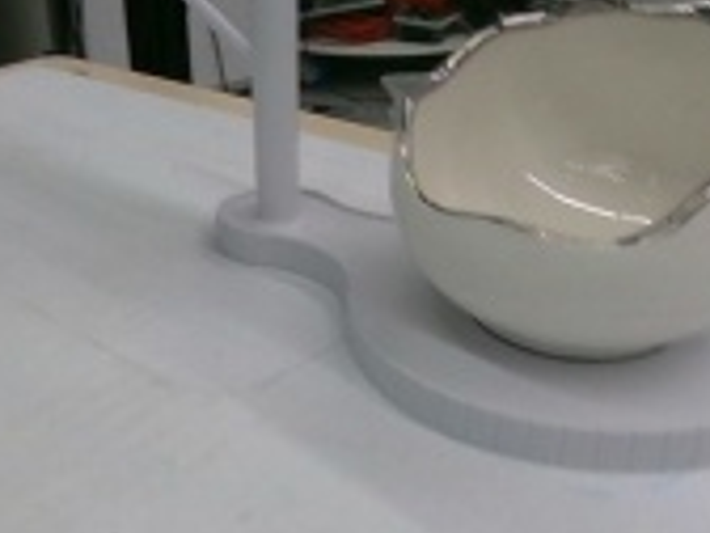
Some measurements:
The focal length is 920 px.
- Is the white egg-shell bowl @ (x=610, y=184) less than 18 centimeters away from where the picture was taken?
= no
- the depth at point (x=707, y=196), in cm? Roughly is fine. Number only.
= 27
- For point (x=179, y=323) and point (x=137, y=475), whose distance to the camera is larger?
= point (x=179, y=323)
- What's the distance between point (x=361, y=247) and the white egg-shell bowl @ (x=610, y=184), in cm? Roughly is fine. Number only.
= 10
